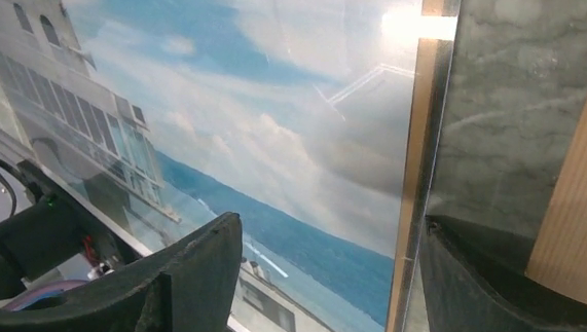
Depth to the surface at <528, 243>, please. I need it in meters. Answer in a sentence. The distance from the camera to the surface at <528, 243> comes out to 0.122 metres.
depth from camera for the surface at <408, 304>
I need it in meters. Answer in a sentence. Along the camera's viewing axis, the surface at <408, 304> is 0.176 metres out.
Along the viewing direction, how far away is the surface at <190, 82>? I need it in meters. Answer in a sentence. From the viewpoint of this photo, the surface at <190, 82> is 0.199 metres away.
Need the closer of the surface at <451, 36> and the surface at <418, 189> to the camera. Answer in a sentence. Of the surface at <451, 36> and the surface at <418, 189>, the one in front from the camera's view is the surface at <451, 36>.
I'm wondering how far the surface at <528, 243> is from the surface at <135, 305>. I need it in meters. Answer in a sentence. The straight-line distance between the surface at <135, 305> and the surface at <528, 243> is 0.104 metres.
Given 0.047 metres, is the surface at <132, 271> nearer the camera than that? No.
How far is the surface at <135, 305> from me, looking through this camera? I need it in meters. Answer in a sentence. The surface at <135, 305> sits 0.078 metres from the camera.
